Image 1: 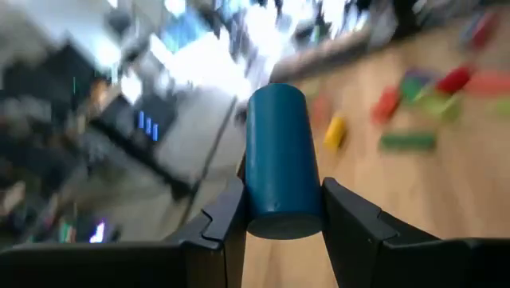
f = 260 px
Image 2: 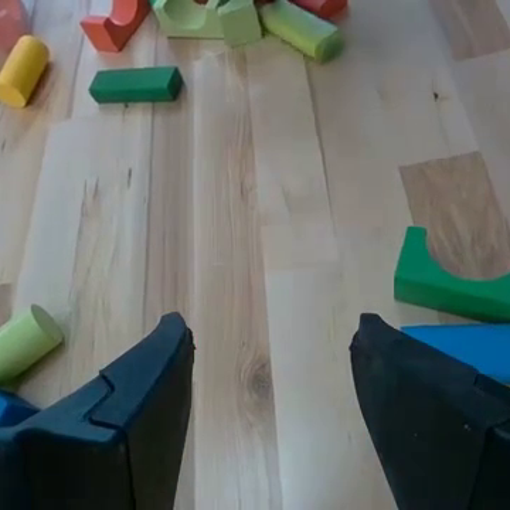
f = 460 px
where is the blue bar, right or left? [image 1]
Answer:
left
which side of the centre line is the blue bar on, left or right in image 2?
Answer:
right
